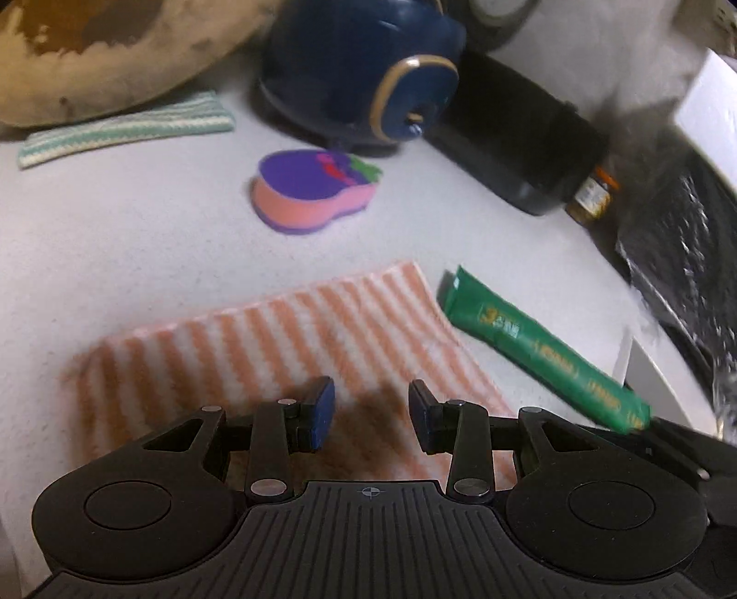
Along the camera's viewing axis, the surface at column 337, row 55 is 0.249 metres out.
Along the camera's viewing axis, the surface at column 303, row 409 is 0.106 metres out.
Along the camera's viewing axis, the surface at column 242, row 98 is 0.374 metres out.
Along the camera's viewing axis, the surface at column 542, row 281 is 0.346 metres out.
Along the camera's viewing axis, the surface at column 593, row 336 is 0.323 metres out.
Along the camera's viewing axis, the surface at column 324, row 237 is 0.251 metres out.
